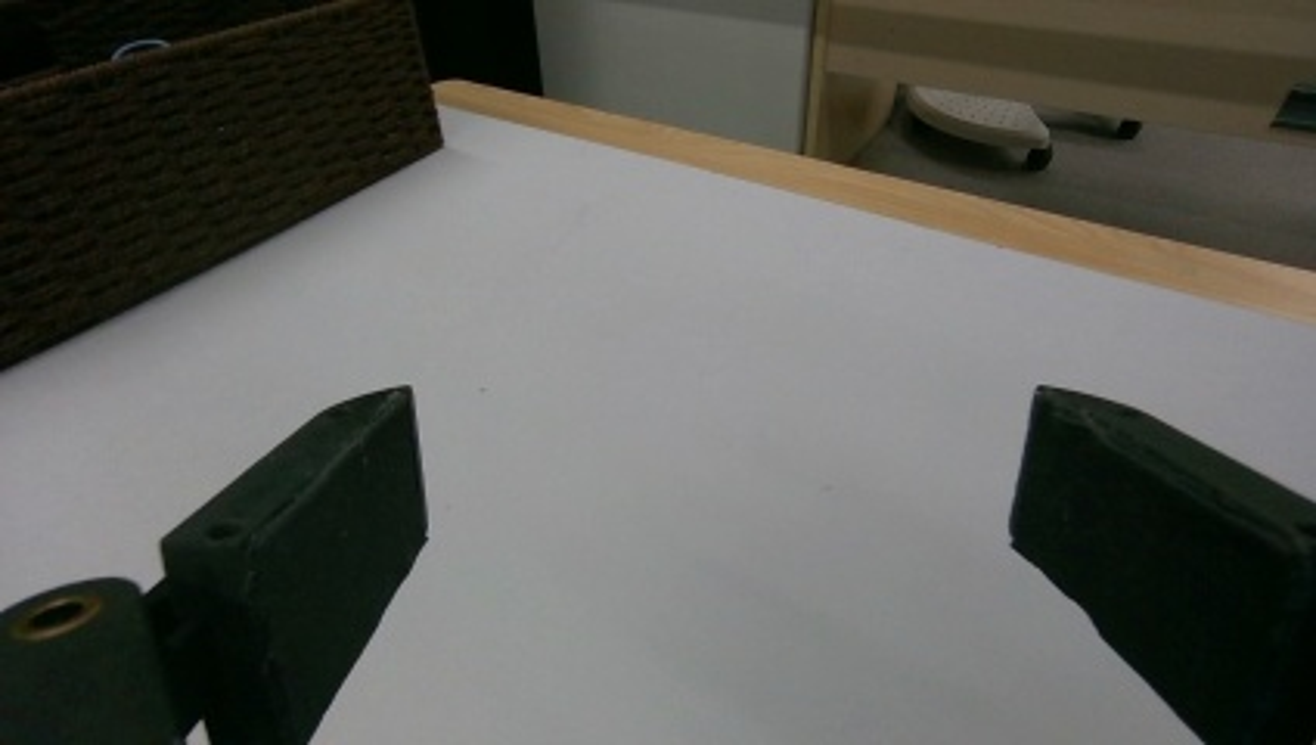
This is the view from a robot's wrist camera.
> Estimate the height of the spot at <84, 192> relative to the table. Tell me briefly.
Its height is 7.0 cm.
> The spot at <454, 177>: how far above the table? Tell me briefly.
It's 0.0 cm up.
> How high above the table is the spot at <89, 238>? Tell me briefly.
It's 4.7 cm up.
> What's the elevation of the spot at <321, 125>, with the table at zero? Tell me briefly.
It's 5.5 cm up.
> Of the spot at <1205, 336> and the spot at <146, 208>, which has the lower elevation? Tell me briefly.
The spot at <1205, 336> is lower.
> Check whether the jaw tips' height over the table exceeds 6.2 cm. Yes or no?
Yes
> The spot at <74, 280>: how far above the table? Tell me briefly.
It's 3.1 cm up.
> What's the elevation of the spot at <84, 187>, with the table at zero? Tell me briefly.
It's 7.3 cm up.
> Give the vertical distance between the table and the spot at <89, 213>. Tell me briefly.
It's 6.0 cm up.
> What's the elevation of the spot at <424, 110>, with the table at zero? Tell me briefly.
It's 3.5 cm up.
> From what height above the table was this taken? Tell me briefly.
The camera is at 22.5 cm.
